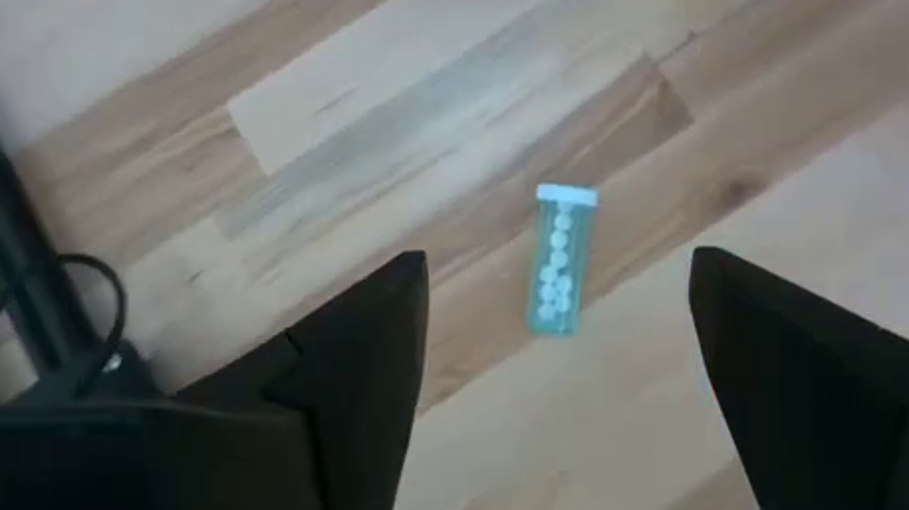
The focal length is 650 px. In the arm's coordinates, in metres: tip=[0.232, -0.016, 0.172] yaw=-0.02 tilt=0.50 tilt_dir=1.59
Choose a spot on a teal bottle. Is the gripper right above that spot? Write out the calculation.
Teal bottle: at (558, 258)
Where the gripper would land: (533, 271)
Error right in the image: about 0.011 m
Error up in the image: about 0.006 m
Image right, in the arm's axes = (cos(yaw), sin(yaw)) = (cos(-0.02), sin(-0.02)) = (1.000, -0.020)
Image up, in the arm's axes = (-sin(yaw), cos(yaw)) = (0.020, 1.000)
Move = error right * image right + error up * image up = 0.011 * (1.000, -0.020) + 0.006 * (0.020, 1.000) = (0.011, 0.006) m
Target = tip + move = (0.232, -0.016) + (0.011, 0.006) = (0.243, -0.010) m
Distance to move = sqrt(0.011^2 + 0.006^2) = 0.013 m
Lined up (within 0.02 m)? 0.013 < 0.02, so yes
